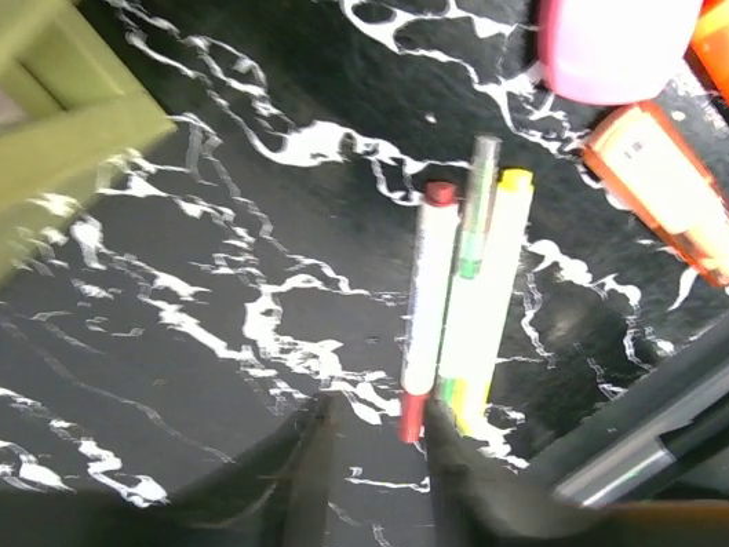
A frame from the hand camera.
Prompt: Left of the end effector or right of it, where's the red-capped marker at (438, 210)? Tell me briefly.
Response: Right, I think.

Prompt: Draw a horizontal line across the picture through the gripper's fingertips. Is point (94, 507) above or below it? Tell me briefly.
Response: Point (94, 507) appears below the gripper's fingertips in the picture.

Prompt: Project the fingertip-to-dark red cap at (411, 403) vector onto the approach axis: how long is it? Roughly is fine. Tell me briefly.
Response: Approx. 0.06 metres.

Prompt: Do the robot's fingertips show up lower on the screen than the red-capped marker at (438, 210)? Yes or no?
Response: Yes.

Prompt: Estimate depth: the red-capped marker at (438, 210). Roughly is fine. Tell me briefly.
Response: It's 0.20 metres away.

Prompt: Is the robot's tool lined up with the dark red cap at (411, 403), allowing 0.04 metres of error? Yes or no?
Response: no

